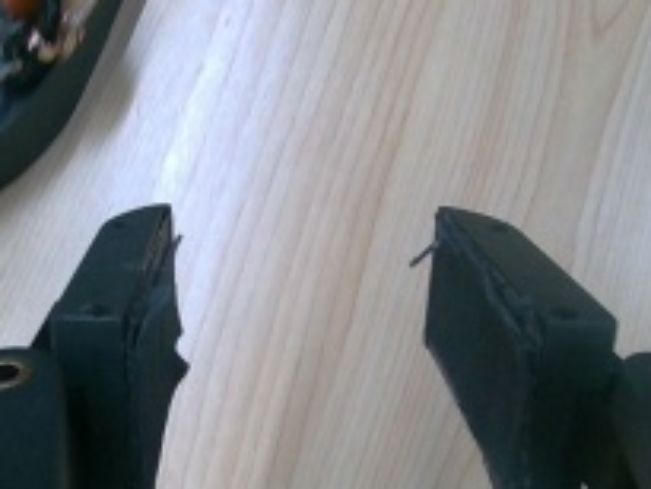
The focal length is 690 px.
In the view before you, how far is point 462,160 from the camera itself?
24.6 centimetres

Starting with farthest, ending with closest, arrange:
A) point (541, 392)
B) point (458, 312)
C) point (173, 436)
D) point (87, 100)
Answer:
1. point (87, 100)
2. point (173, 436)
3. point (458, 312)
4. point (541, 392)

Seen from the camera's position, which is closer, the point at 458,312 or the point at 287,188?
the point at 458,312

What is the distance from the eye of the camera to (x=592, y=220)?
0.807 feet

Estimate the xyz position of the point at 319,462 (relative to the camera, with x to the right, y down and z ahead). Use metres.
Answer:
(-0.002, 0.070, 0.218)

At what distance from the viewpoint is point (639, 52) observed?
0.860 feet

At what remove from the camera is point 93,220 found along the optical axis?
22.7 cm

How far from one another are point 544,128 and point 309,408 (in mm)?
128

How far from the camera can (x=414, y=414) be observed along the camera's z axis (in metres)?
0.225

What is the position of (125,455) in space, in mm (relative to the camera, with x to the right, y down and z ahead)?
(-24, 25, 79)

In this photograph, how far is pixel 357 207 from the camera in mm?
238

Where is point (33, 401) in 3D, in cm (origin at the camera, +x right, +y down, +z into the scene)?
(-3.0, 1.6, 6.7)

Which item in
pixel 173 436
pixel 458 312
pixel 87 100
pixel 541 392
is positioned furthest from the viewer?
pixel 87 100

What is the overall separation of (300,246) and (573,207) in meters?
0.095

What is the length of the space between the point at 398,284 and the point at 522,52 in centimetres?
9.7

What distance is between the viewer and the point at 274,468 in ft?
0.709

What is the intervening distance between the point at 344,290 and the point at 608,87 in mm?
121

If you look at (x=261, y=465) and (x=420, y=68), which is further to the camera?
(x=420, y=68)

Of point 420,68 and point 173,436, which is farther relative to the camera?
point 420,68

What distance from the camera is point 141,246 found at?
94 millimetres

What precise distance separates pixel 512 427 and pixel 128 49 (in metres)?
0.205

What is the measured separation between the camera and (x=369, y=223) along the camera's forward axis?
0.237 m

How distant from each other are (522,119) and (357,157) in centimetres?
6.0
